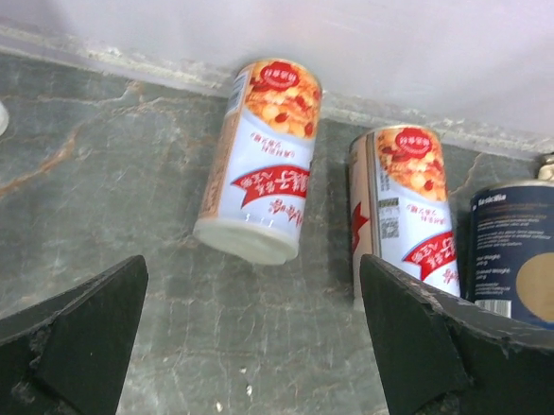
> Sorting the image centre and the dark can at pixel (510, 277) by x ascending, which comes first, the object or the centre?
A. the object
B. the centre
B.
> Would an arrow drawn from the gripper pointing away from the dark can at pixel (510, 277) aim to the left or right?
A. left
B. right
A.
